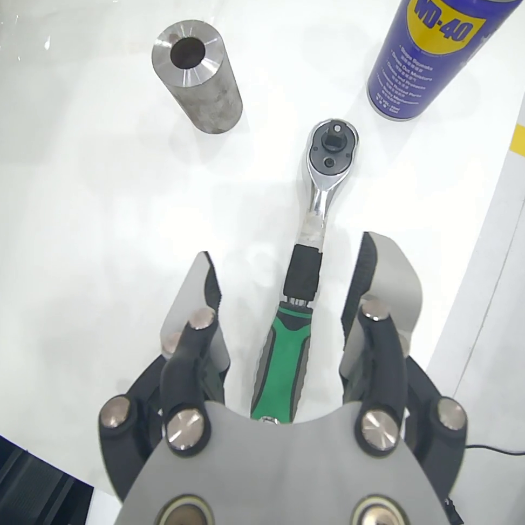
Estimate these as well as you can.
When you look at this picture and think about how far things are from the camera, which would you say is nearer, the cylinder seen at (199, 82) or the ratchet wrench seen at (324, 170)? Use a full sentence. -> Between the cylinder seen at (199, 82) and the ratchet wrench seen at (324, 170), the lens is nearest to the cylinder.
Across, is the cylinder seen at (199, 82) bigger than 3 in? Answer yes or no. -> No
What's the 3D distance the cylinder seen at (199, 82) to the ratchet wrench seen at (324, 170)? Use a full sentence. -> The cylinder seen at (199, 82) and the ratchet wrench seen at (324, 170) sit about 8.2 cm from each other.
